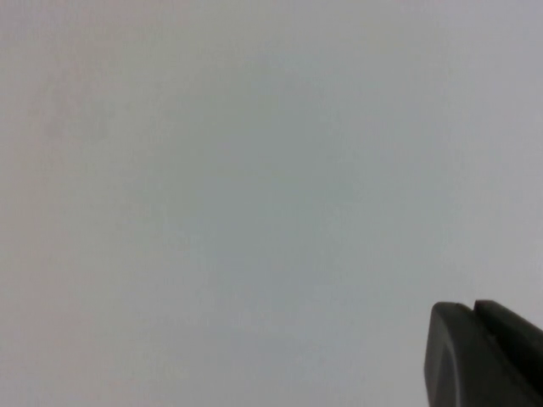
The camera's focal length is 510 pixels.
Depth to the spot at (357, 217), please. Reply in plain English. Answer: From the lens, the spot at (357, 217) is about 46.0 centimetres away.
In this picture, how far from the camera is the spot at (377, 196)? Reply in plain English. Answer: The picture puts the spot at (377, 196) at a depth of 45.8 centimetres.
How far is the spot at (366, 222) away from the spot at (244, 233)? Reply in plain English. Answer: distance from the spot at (366, 222) to the spot at (244, 233) is roughly 11.0 centimetres
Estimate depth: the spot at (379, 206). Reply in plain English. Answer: The depth of the spot at (379, 206) is 45.9 centimetres.
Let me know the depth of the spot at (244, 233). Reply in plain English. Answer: The distance between the lens and the spot at (244, 233) is 46.1 centimetres.
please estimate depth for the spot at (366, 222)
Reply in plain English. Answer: The picture puts the spot at (366, 222) at a depth of 46.1 centimetres.
